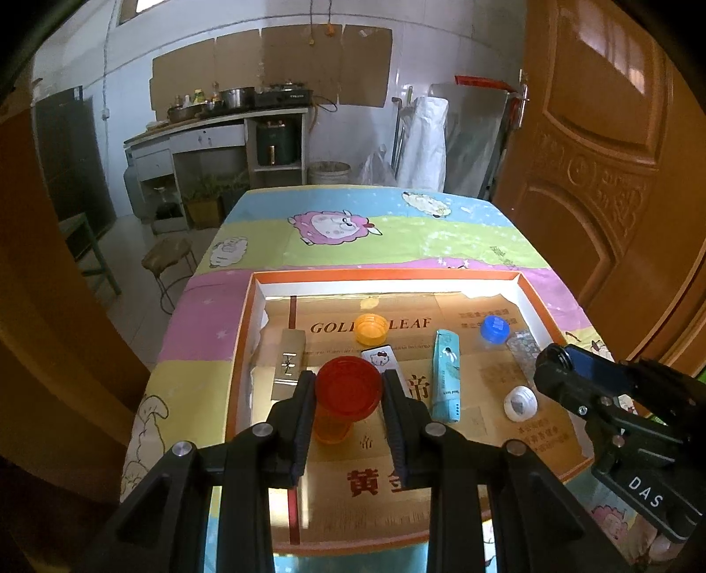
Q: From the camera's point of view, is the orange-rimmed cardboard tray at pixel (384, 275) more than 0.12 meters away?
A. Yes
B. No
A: A
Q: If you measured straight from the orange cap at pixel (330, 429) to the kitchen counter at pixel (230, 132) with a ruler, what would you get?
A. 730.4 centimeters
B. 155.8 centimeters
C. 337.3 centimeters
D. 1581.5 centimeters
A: B
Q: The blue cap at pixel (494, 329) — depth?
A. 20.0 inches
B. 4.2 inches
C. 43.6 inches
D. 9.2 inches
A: D
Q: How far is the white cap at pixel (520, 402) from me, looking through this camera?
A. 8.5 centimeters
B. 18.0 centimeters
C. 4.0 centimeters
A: B
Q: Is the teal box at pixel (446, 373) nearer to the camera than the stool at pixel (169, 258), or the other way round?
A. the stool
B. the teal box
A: B
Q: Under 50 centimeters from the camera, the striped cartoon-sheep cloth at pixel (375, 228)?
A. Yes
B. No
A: A
